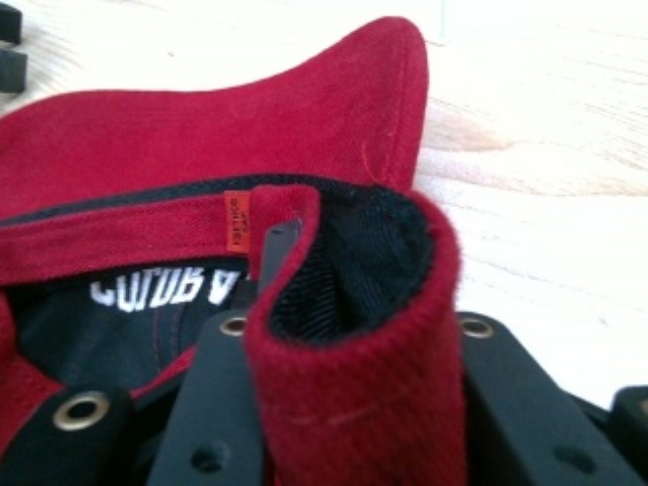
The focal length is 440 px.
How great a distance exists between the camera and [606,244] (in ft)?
0.44

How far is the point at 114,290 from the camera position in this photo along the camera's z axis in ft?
0.44

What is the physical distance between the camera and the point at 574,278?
13.1 centimetres

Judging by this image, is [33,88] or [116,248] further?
[33,88]

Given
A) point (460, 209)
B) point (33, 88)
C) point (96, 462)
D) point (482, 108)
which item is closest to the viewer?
point (96, 462)

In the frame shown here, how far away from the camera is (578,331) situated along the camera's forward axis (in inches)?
4.84

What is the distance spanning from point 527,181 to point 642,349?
2.39 inches

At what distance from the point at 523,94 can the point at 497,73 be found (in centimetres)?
1.6

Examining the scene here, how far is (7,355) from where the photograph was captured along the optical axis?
0.359 feet

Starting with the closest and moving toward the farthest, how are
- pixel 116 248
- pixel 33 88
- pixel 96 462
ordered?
pixel 96 462 → pixel 116 248 → pixel 33 88

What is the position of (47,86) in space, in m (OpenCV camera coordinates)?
(-0.167, -0.095, 0.250)

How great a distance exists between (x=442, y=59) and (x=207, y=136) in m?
0.11

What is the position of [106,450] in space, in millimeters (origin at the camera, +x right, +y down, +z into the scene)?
(-27, 26, 52)

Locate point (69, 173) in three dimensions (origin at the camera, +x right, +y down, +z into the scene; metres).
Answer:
(-0.107, -0.029, 0.175)

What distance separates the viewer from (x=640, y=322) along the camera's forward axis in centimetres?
12.1

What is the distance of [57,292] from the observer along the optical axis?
126 millimetres

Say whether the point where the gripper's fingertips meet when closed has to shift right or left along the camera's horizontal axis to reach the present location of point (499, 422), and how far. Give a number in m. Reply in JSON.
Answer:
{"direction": "right", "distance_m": 0.023}

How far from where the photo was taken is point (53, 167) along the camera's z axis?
175mm

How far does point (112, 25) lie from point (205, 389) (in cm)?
29.8

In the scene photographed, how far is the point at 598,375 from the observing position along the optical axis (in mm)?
116

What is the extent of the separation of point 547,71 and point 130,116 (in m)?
0.18

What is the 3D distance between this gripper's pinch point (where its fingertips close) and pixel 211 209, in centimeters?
4.1

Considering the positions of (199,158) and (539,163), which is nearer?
(539,163)

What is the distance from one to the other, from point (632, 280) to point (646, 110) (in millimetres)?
70

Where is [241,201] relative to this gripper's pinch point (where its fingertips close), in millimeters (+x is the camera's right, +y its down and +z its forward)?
(-25, -16, 16)

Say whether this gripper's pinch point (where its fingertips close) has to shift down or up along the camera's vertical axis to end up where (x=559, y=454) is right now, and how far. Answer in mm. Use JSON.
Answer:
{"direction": "down", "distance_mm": 22}

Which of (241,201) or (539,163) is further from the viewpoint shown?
(539,163)
